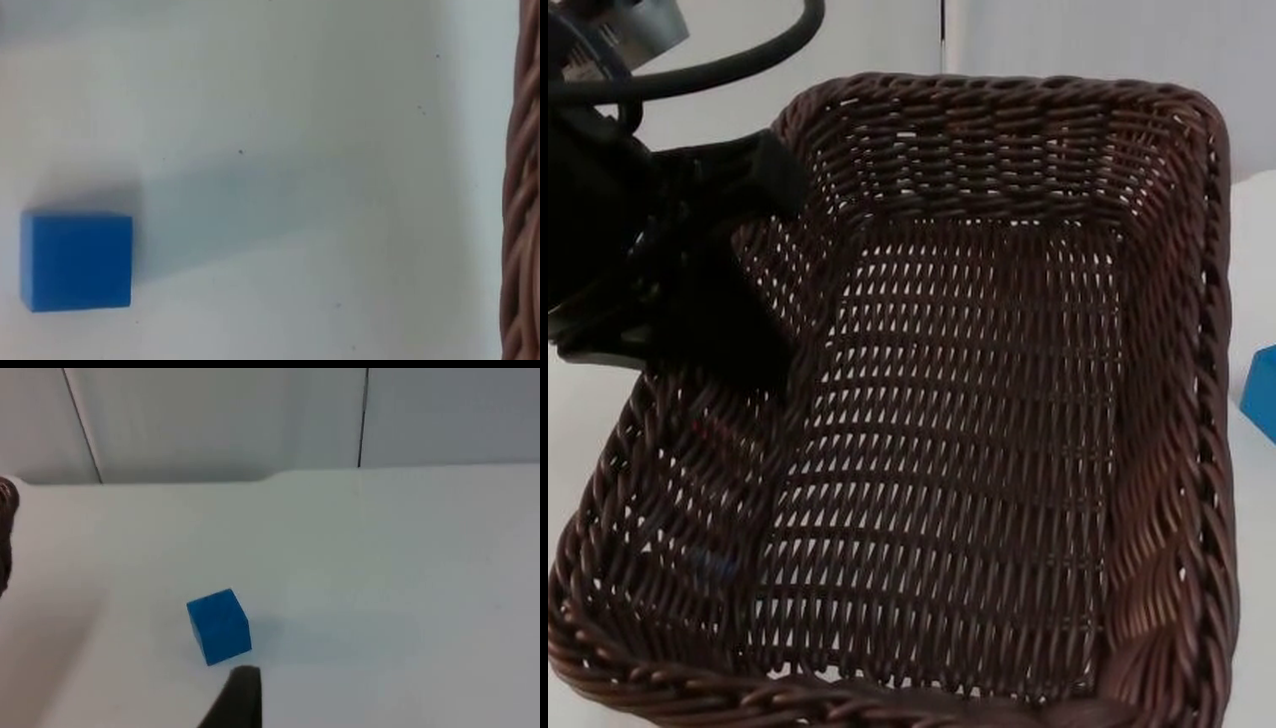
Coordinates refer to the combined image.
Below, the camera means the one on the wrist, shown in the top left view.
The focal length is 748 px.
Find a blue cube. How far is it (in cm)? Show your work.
Pixel: (76, 261)
Edge pixels: (21, 261), (133, 261)
Size in pixels = 133 − 21 = 112 px
True size ≈ 3.3 cm
Distance from the camera = focal length × true size / size in pixels = 748 × 3.3 / 112 = 22.0 cm
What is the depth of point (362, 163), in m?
0.303
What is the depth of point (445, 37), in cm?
32.0
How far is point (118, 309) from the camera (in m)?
0.258
